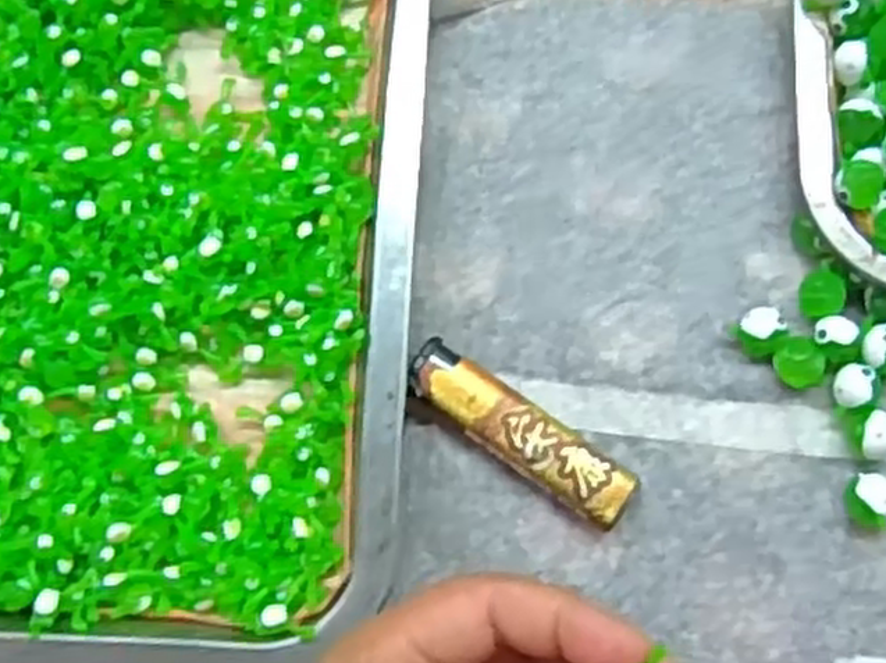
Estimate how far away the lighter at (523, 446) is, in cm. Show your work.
Edge pixels: (414, 356), (624, 510)
Actual size ≈ 8.3 cm
Size in pixels = √((624 − 414)² + (510 − 356)²) = 260 px
Focal length ≈ 1040 px
Depth = focal length × actual size ÷ size in pixels = 1040 × 8.3 ÷ 260 = 33.2 cm
